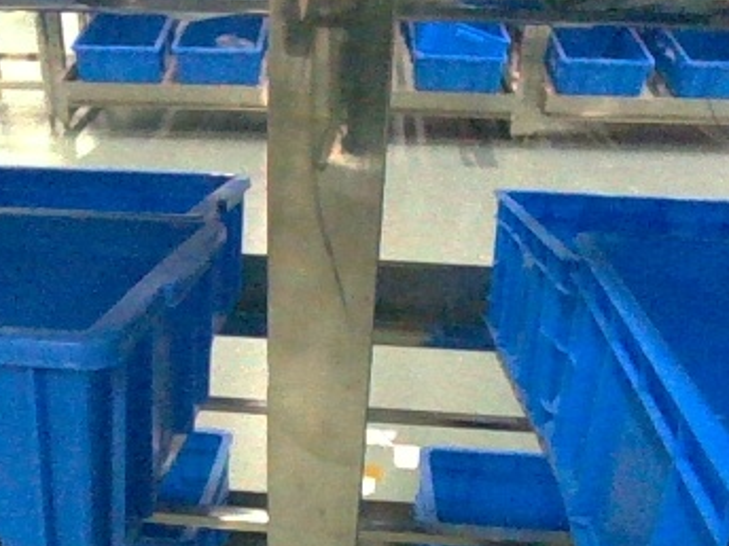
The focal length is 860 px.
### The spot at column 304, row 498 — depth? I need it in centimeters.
Approximately 33.4 centimeters.

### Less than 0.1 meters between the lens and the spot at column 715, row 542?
No.

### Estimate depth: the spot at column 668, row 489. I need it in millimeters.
Approximately 394 millimeters.

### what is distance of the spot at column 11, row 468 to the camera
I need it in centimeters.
Approximately 42.3 centimeters.

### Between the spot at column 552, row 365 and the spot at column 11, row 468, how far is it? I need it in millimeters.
Approximately 450 millimeters.

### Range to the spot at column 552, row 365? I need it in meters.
Approximately 0.722 meters.

